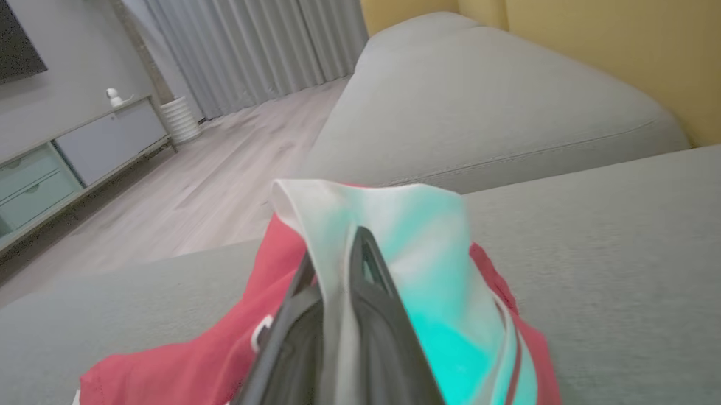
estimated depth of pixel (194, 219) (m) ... 1.537
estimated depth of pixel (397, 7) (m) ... 2.473
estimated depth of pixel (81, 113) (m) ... 2.430
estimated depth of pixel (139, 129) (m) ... 2.547
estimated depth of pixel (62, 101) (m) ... 2.319
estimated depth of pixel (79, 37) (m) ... 2.540
